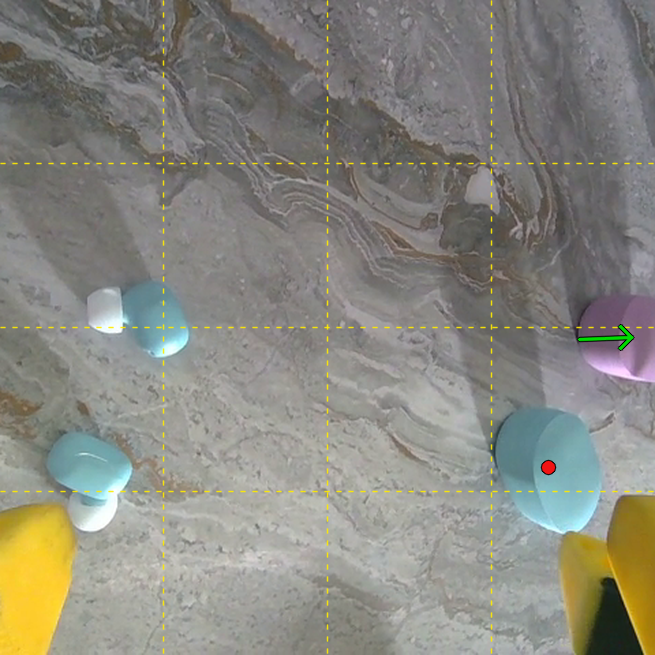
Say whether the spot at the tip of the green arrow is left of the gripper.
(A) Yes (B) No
(B)
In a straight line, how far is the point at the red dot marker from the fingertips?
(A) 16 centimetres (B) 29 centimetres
(A)
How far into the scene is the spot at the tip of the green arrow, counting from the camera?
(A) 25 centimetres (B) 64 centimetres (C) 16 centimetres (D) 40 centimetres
(A)
